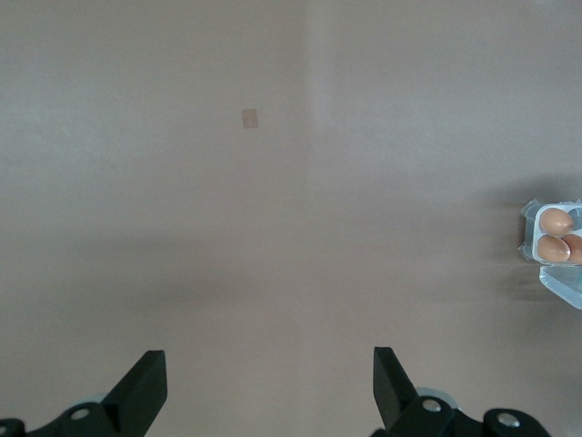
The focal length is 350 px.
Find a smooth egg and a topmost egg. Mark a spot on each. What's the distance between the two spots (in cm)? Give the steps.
Smooth egg: pixel (552, 249), depth ~ 57.1 cm
Topmost egg: pixel (556, 222), depth ~ 56.1 cm
Difference in the image plane ~ 4.5 cm
Depth difference = 57.1 - 56.1 = 1.0 cm
Distance = sqrt(difference in the image plane**2 + depth difference**2) = sqrt(4.5**2 + 1.0**2) = 4.6 cm
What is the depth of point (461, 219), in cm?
60.3
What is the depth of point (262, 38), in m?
0.550
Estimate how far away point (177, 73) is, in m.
0.553
